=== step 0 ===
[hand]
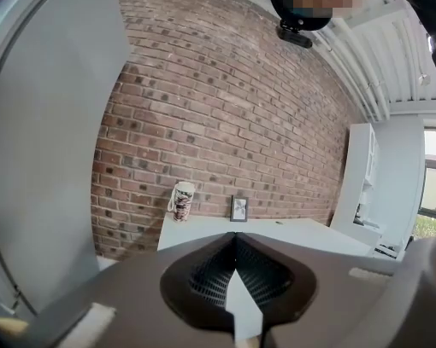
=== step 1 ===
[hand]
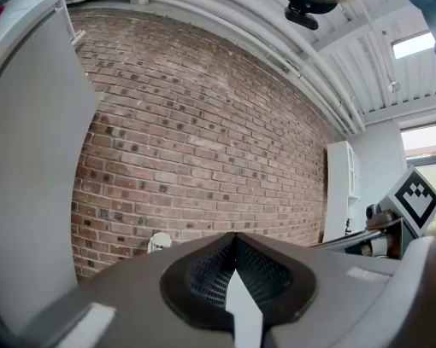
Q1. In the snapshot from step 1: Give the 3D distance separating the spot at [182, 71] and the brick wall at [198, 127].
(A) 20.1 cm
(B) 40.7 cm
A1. (B)

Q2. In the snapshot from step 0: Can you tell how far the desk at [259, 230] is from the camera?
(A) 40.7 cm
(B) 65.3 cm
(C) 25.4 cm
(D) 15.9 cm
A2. (B)

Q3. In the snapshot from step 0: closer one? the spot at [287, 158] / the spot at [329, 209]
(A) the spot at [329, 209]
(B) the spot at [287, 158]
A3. (B)

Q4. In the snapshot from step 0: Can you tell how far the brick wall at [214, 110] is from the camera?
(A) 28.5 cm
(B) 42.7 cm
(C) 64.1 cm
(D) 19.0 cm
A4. (C)

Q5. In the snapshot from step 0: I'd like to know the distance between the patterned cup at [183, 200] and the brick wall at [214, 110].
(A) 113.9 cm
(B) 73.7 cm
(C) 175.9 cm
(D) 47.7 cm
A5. (D)

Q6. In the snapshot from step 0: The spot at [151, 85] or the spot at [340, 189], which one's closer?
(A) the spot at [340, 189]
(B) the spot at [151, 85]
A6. (B)

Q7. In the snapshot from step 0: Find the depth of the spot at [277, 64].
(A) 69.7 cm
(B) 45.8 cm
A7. (A)

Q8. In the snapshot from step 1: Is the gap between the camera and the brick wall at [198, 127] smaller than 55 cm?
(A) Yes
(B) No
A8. (B)

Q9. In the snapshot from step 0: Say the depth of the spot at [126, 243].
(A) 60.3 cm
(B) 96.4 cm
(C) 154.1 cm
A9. (A)

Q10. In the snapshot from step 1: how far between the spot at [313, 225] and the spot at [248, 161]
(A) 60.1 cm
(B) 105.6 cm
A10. (B)

